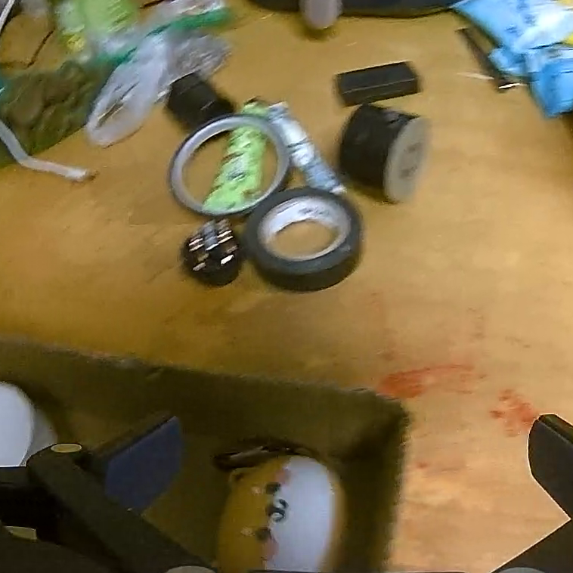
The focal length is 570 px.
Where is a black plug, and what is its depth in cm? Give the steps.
Position in the image: (211, 252)
Endpoints: (181, 265), (239, 246)
Size in the image = √((239 - 181)² + (265 - 246)²) = 61 px
Actual size ≈ 3.7 cm
Distance from the camera = focal length × actual size / size in the image = 570 × 3.7 / 61 = 34.6 cm
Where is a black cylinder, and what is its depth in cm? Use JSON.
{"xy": [387, 150], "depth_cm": 33.8}
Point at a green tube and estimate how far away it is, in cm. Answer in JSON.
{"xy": [228, 162], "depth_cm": 38.8}
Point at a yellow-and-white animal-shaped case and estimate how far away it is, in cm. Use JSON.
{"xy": [289, 509], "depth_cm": 21.2}
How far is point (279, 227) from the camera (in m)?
0.36
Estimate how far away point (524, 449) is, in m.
0.27
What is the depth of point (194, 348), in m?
0.32
